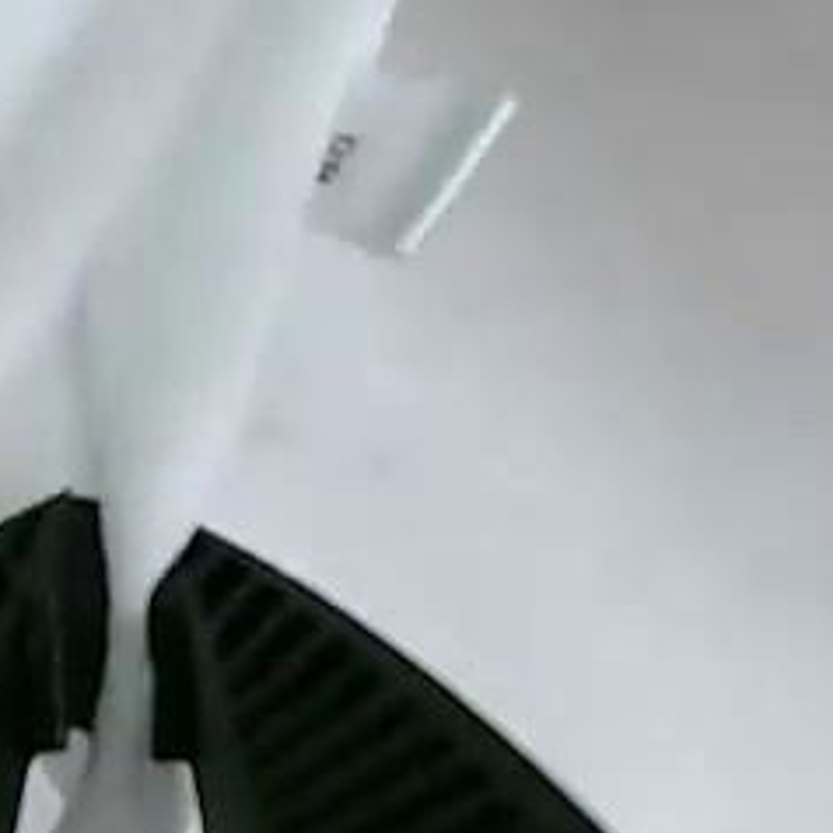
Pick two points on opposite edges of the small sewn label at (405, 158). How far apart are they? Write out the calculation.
Actual span: about 2.2 cm
Edge pixels: (365, 251), (441, 78)
Apparent span = sqrt((441 - 365)^2 + (251 - 78)^2) = 189 px
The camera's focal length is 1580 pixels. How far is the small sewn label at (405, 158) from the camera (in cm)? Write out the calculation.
Depth = focal length * actual span / apparent span = 1580 * 2.2 / 189 = 18.4 cm
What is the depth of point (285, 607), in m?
0.11
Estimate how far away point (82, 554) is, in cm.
11.8
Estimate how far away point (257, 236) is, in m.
0.16
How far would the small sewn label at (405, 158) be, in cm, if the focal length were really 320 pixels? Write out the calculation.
Depth = focal length * actual span / apparent span = 320 * 2.2 / 189 = 3.7 cm
